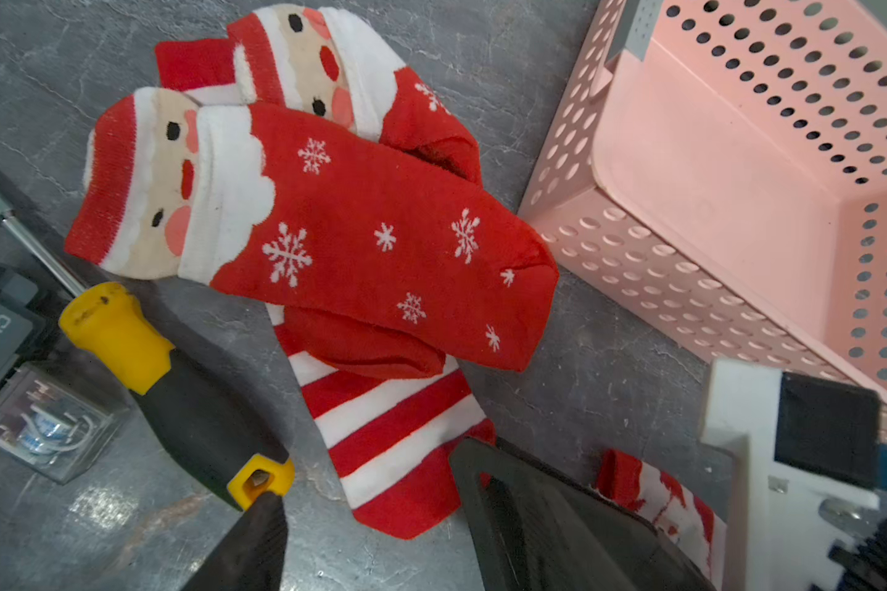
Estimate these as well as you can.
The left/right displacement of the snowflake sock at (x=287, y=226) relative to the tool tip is 4.9 cm left.
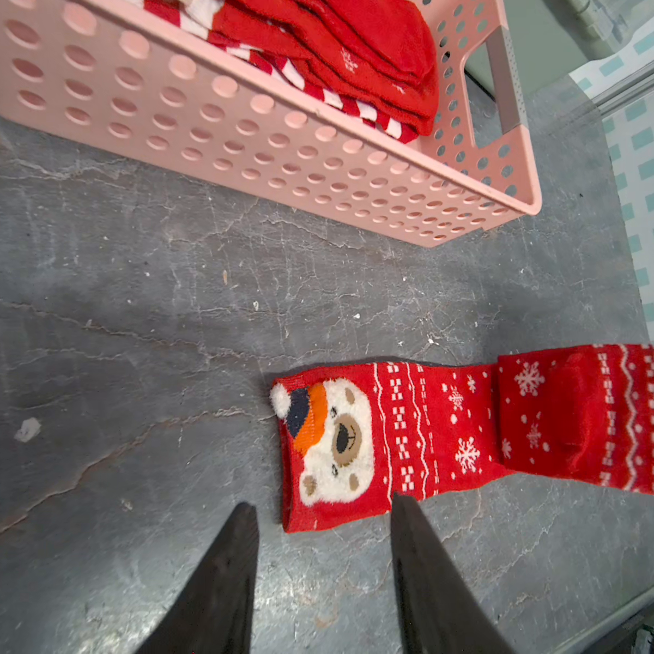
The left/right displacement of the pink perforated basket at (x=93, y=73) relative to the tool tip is 8.0 cm left.
